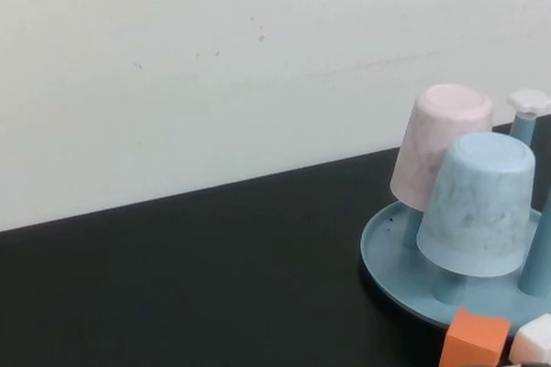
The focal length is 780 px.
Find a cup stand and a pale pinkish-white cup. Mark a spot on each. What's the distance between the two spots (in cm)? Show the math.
Cup stand: pixel (403, 273), depth ~ 64.4 cm
Pale pinkish-white cup: pixel (450, 110), depth ~ 58.1 cm
Gap in the image plane ~ 12.7 cm
Depth gap = 64.4 - 58.1 = 6.3 cm
Straight-line distance = sqrt(gap in the image plane**2 + depth gap**2) = sqrt(12.7**2 + 6.3**2) = 14.2 cm
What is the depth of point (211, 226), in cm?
68.8
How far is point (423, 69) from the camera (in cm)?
80.1
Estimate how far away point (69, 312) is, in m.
0.59
